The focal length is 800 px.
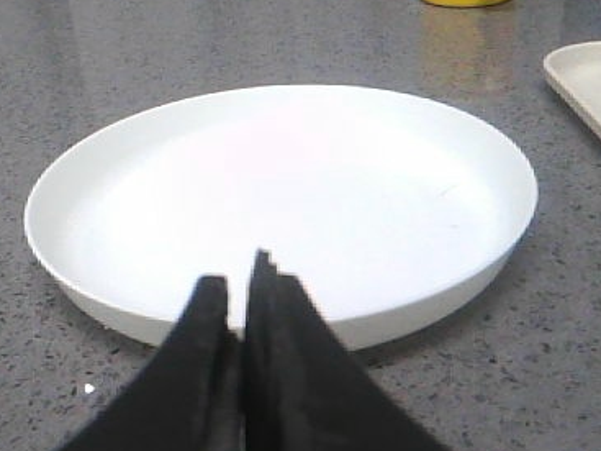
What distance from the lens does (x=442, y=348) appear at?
9.47 inches

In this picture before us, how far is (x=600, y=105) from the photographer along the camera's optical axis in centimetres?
38.8

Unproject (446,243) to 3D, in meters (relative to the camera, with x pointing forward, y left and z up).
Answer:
(0.288, -0.051, -0.006)

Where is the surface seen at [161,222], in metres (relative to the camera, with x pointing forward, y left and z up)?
(0.315, 0.055, 0.001)

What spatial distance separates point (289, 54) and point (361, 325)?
30.2cm

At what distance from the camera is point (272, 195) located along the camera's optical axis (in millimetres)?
328

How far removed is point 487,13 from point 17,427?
43.4cm

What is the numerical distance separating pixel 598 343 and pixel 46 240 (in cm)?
17.8

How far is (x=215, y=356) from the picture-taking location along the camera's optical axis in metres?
0.097

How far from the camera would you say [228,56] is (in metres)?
0.501

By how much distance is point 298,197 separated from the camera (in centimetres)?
32.6

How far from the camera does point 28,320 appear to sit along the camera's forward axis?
264mm

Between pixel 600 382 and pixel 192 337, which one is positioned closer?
pixel 192 337

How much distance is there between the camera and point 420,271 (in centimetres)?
27.4

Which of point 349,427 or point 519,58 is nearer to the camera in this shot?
point 349,427

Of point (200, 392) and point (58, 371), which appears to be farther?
point (58, 371)

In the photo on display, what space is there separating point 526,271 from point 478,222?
0.029m

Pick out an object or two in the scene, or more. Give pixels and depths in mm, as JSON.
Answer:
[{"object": "round white plate", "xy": [285, 195], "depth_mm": 328}]
